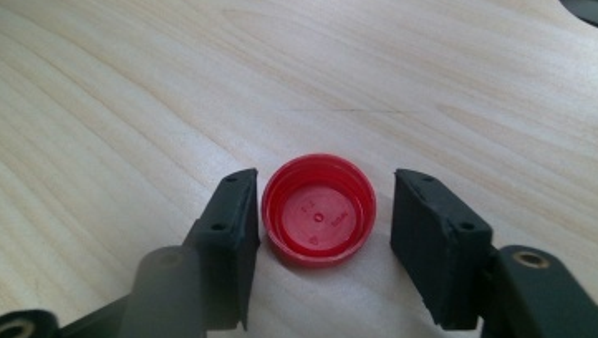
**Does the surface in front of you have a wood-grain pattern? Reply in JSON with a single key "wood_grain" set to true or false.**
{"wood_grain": true}

**Depth ordering question: the red cap @ (318, 219) in front of the spot at pixel (366, 164) relative to the camera?**
yes

**How far is the spot at pixel (120, 15) away from the red cap @ (318, 219)? Reply in plain English.**
About 13.7 centimeters, straight-line.

**Need depth of the spot at pixel (366, 63) from the camera. Reply in plain English.**
14.2 centimeters or so.

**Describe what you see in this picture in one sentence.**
A red plastic bottle cap lies open side up on a light wood-grain surface, between the two black fingers of my gripper.

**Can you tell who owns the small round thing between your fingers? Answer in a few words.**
No, the photo doesn't show that.

